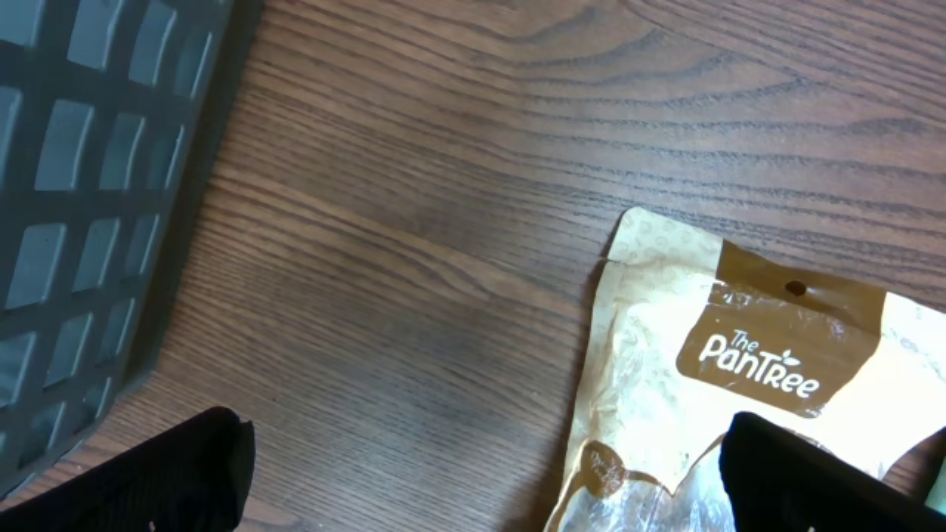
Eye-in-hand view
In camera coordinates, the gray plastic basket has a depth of 14.4 cm.
